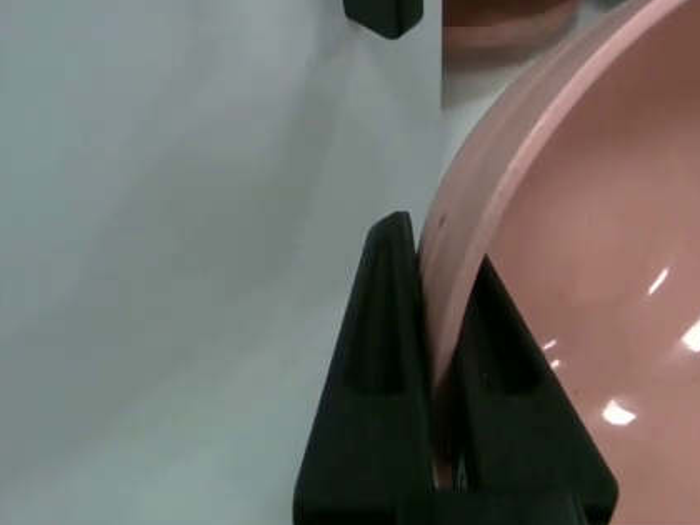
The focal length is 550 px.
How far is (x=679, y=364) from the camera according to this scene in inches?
6.33

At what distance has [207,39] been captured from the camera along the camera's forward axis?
0.406 ft

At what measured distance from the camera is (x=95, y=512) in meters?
0.211

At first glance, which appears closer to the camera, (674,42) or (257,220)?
(674,42)

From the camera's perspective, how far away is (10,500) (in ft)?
0.575

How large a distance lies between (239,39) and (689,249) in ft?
0.451

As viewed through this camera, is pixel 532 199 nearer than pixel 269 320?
Yes

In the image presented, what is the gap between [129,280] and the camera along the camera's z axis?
0.152 m

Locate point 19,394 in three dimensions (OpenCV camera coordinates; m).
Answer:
(-0.088, 0.035, 0.151)

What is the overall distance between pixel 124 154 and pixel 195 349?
0.083m

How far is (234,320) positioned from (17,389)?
0.067m

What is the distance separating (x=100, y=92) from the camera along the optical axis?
0.380ft

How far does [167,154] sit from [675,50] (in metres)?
0.120

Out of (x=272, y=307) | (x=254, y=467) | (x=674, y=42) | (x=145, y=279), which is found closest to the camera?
(x=674, y=42)

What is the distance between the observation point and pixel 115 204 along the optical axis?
0.135 m

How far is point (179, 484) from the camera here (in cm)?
24.2

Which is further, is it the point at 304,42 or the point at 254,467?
the point at 254,467

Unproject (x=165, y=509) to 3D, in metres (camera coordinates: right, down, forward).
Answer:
(-0.082, 0.110, 0.248)

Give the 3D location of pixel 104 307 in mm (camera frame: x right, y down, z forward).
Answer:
(-66, 12, 152)

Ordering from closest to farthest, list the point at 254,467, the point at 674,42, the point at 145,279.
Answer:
the point at 674,42 < the point at 145,279 < the point at 254,467

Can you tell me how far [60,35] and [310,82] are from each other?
64mm

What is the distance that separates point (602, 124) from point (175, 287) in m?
0.125

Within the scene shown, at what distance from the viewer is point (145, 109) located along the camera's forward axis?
0.408 feet
